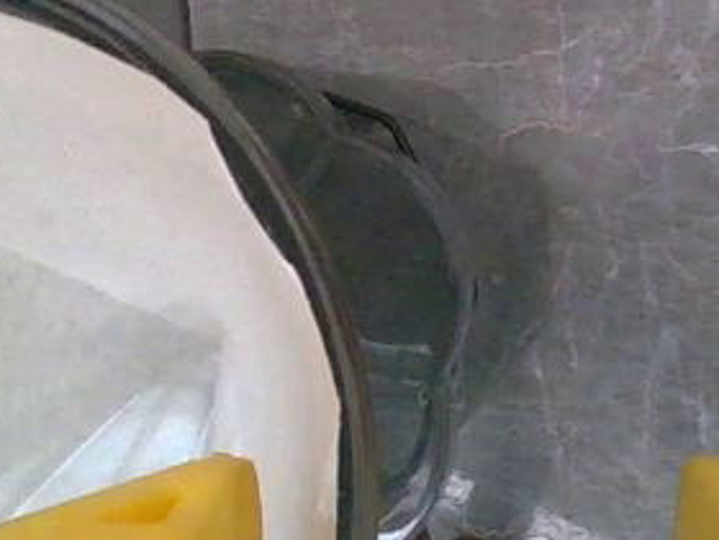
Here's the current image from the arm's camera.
Operator: I need to know: is pixel (414,317) over 30cm from the camera?
Robot: no
Operator: How long would a straight line from pixel (414,317) to pixel (350,497) be (centimeters)?
Robot: 6.2cm
Operator: For this image, is the camera closer to pixel (252,531) or not, when compared with pixel (571,441)?
Robot: yes
Operator: Depth estimate for pixel (70,520), please. (in centimeters)
Robot: Its depth is about 8.3cm.
